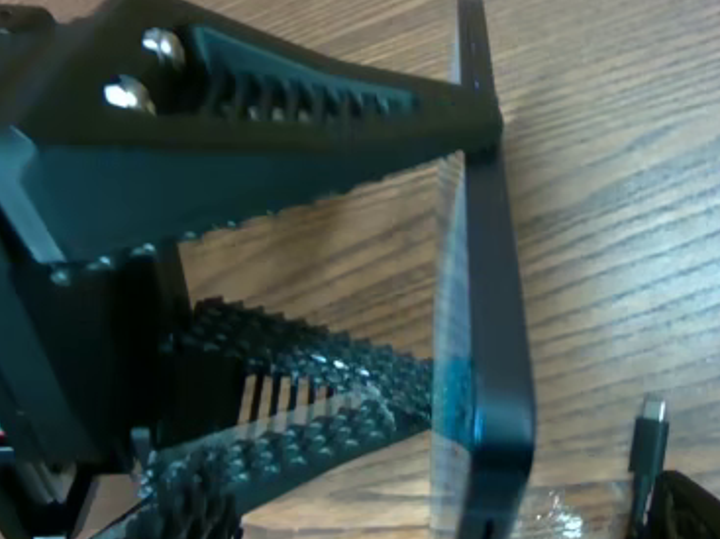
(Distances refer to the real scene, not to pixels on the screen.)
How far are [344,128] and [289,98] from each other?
24mm

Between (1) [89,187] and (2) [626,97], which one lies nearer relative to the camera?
(1) [89,187]

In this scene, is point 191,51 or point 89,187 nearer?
point 89,187

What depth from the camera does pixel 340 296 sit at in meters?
0.29

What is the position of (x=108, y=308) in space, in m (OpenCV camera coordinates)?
(-0.049, 0.008, 0.135)

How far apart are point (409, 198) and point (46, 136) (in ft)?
0.68

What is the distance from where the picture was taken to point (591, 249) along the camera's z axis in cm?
24.4

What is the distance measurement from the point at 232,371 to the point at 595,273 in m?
0.14

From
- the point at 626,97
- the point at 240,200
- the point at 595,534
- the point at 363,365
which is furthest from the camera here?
the point at 626,97

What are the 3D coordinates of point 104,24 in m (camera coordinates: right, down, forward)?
(-0.044, -0.043, 0.118)

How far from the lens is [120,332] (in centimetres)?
15.1

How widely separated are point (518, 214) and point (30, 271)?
0.641 ft

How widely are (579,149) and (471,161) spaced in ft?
0.52

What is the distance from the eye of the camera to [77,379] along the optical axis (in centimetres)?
12.1

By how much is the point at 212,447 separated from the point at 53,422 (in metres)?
0.04

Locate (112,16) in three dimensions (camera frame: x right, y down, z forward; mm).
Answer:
(-44, -46, 121)

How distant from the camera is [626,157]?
244mm

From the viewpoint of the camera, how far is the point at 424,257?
10.88 inches

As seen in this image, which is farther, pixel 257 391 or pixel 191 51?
pixel 257 391

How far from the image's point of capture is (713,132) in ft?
0.75

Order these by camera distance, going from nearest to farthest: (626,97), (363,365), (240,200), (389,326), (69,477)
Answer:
(240,200) → (69,477) → (363,365) → (626,97) → (389,326)

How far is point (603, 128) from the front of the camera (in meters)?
0.25

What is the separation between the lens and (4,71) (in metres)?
0.11
